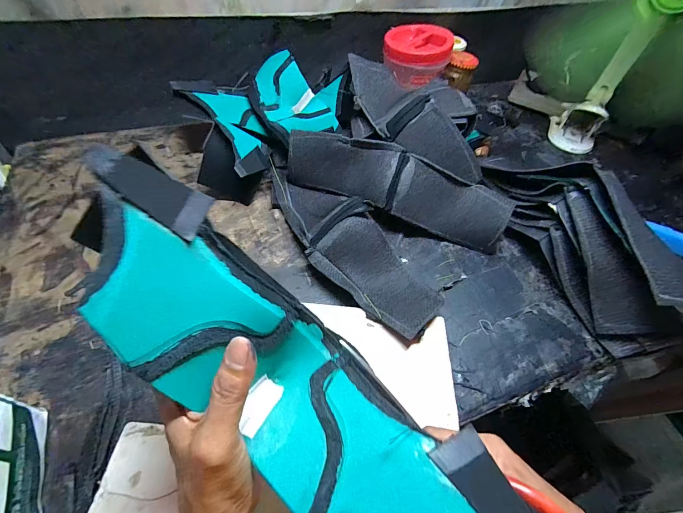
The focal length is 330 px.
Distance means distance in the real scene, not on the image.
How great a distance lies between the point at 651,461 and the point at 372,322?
4.452 feet

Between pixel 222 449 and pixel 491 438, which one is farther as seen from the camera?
pixel 491 438

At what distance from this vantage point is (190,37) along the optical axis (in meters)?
0.56

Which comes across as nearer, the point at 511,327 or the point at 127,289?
the point at 127,289

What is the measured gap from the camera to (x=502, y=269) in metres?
0.46

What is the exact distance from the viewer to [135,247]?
179mm

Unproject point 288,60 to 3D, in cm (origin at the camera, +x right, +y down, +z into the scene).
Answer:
(-8.8, -32.3, 54.3)

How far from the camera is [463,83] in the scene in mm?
625

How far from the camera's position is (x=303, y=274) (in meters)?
0.43

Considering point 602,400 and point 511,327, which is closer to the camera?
point 511,327

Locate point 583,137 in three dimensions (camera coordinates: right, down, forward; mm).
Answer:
(487, -239, 659)

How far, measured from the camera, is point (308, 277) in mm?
424

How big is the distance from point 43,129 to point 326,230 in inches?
21.01

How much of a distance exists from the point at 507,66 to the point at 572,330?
623mm

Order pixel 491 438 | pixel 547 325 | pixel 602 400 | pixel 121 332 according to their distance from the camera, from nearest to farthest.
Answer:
pixel 121 332 < pixel 491 438 < pixel 547 325 < pixel 602 400

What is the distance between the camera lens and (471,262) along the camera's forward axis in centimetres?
46.0

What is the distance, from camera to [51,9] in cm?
48.0

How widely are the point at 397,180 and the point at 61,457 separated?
0.45 meters

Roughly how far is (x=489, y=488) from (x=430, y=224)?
0.34 metres

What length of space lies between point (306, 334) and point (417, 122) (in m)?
0.34

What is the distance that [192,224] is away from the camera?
19.5cm

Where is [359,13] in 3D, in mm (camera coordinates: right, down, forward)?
(33, -452, 612)

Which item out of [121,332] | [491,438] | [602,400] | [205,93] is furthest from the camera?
[602,400]
